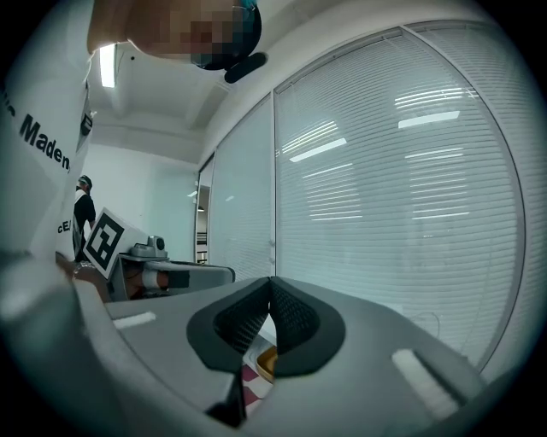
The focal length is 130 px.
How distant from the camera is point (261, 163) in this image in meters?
0.89

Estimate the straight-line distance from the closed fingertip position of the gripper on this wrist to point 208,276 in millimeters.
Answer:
73

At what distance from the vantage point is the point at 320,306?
6.2cm

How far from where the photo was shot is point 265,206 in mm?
819

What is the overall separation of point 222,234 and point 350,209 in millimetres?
1174

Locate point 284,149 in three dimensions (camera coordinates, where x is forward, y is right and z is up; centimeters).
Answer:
(74.7, 7.1, 41.2)

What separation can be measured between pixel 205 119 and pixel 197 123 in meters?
0.22

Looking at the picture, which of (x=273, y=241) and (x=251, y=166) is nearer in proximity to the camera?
(x=273, y=241)

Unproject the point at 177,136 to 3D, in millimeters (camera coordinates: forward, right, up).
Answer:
(2158, -2068, 1720)

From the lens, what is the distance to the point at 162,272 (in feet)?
0.38

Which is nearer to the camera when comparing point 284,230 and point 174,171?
point 284,230

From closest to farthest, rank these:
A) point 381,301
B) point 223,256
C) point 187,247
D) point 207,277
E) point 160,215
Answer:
point 207,277 < point 381,301 < point 223,256 < point 160,215 < point 187,247

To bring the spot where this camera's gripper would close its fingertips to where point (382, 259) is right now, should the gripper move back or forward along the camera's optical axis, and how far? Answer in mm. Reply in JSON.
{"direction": "forward", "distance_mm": 266}

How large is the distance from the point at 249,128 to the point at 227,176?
53.0cm

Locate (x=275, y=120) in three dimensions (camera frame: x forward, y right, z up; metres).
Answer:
(0.825, 0.022, 0.705)

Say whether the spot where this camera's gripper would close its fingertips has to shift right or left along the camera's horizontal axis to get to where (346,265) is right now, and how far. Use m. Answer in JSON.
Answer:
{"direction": "right", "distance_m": 0.305}

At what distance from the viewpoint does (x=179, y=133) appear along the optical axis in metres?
2.19

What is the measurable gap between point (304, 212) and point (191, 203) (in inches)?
98.45

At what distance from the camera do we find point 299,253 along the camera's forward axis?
62.0cm

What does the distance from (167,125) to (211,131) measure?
118.0cm

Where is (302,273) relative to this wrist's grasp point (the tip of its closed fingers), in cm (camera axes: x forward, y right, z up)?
(48.9, 15.6, -23.1)

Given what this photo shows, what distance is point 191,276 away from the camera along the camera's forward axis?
0.13m

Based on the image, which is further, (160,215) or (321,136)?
(160,215)

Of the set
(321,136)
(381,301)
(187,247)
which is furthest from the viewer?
(187,247)

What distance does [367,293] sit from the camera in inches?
15.15

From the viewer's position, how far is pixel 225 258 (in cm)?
119.8

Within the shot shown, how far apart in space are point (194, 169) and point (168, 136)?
3.179ft
